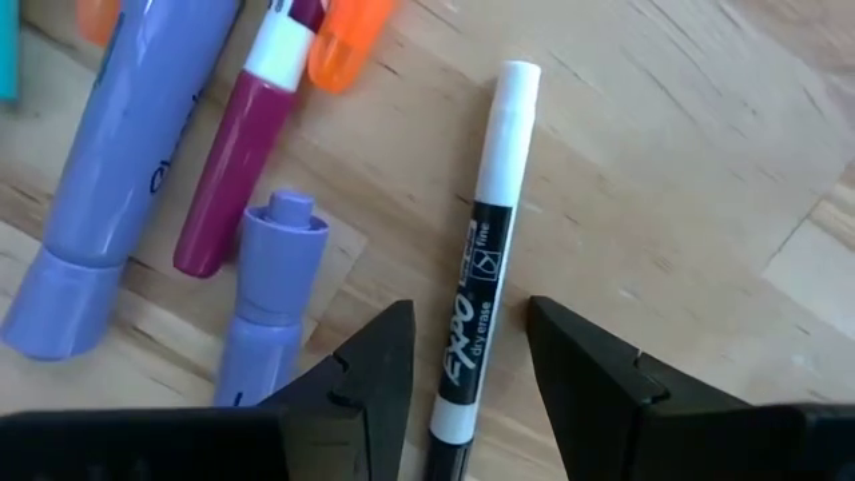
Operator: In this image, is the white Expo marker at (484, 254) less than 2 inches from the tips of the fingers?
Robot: Yes.
